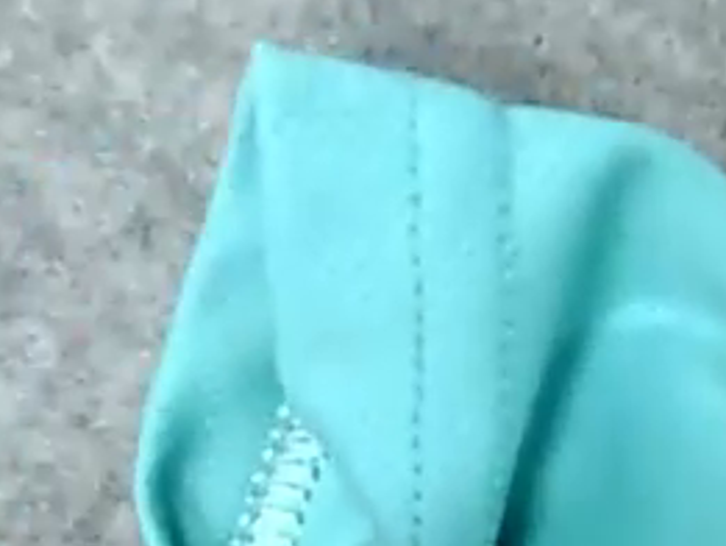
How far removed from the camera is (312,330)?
12.0 cm

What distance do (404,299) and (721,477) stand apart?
36 mm

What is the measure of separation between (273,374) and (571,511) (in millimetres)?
33

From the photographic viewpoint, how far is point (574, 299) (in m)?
0.122

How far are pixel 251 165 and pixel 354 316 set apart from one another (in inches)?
0.69

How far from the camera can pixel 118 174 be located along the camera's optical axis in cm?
13.5

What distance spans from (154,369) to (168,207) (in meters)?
0.017

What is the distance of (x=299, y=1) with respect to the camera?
0.134 m

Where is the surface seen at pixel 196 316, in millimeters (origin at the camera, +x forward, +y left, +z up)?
(125, 16, -4)

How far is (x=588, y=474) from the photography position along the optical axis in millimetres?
124

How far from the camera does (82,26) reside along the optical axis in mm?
137

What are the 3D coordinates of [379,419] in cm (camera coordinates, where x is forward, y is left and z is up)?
(11.9, -0.2, -1.4)

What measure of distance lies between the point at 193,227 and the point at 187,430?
22 mm

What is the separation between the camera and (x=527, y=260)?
12.0 centimetres

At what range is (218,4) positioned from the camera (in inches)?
5.32

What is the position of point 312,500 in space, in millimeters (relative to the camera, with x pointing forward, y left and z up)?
(124, 5, -22)

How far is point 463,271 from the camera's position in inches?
4.69

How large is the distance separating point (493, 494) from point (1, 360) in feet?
0.176
